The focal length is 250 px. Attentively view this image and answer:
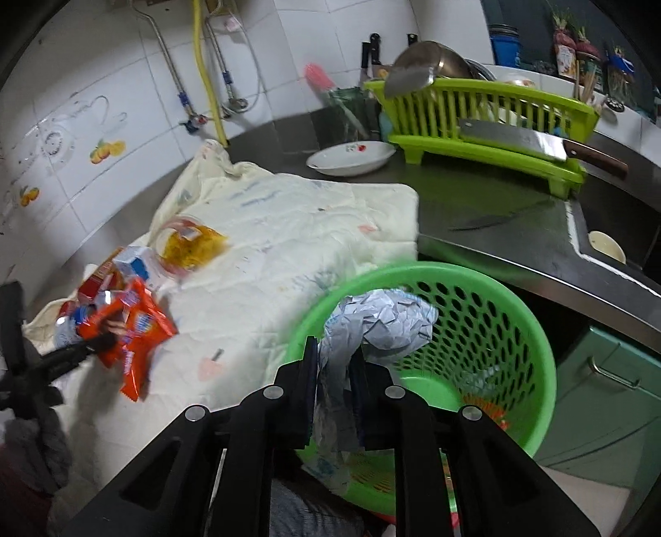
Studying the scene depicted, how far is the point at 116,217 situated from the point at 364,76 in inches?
32.03

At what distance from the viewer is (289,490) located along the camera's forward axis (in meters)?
0.253

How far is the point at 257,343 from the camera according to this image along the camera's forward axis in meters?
0.232

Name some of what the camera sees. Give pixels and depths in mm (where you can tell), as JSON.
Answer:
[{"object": "dark knife", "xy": [483, 223], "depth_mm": 278}, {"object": "white plate", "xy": [351, 159]}, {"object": "sink", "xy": [607, 244]}, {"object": "lime dish rack", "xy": [475, 120], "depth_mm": 288}, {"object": "cleaver", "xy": [512, 143], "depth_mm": 272}, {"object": "green basket", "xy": [517, 322], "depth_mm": 217}]

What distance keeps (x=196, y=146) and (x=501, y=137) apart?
0.698m

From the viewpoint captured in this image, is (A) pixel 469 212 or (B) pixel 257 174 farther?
(B) pixel 257 174

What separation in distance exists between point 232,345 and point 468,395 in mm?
350

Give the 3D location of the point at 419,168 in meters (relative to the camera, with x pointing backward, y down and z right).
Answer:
(-0.427, -0.213, 0.171)

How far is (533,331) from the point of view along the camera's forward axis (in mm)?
192

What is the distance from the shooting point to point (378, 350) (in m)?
0.108

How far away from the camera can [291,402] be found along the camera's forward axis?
0.256 ft

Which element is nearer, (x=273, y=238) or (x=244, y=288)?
(x=244, y=288)

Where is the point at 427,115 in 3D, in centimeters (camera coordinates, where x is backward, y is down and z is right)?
(-35.5, -29.2, 17.3)

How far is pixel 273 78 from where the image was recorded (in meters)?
0.559

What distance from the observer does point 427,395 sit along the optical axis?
1.272 ft

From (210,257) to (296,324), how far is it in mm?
175

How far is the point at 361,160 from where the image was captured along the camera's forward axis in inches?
19.55

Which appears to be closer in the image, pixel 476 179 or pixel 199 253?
pixel 199 253
